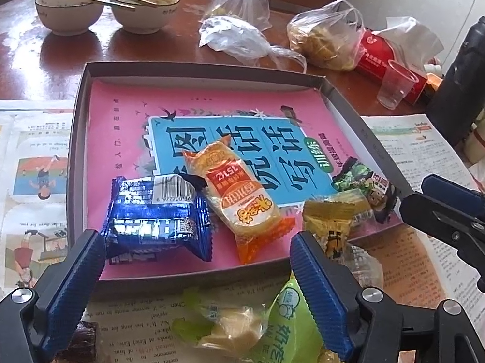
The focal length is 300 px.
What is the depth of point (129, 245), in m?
0.171
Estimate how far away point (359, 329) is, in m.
0.061
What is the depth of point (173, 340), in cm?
16.0
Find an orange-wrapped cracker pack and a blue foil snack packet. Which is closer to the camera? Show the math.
Orange-wrapped cracker pack: pixel (236, 197), depth ≈ 20.9 cm
Blue foil snack packet: pixel (154, 226), depth ≈ 17.4 cm
Depths: 17.4 < 20.9
Closer: blue foil snack packet
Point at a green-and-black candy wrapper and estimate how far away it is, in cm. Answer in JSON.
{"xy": [361, 178], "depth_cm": 25.1}
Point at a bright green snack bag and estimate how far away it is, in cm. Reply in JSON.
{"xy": [279, 352], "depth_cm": 13.9}
